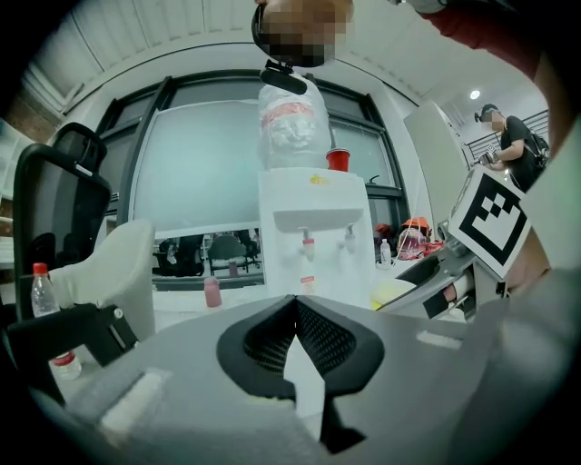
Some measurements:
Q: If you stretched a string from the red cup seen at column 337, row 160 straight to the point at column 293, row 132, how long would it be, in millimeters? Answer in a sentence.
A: The distance of the red cup seen at column 337, row 160 from the point at column 293, row 132 is about 154 millimeters.
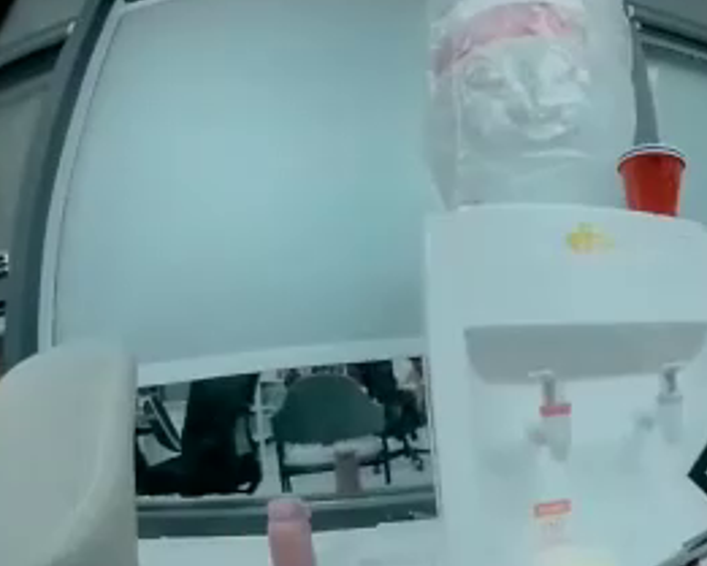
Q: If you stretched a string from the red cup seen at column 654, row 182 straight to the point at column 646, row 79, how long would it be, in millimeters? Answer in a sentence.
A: The distance of the red cup seen at column 654, row 182 from the point at column 646, row 79 is about 991 millimeters.
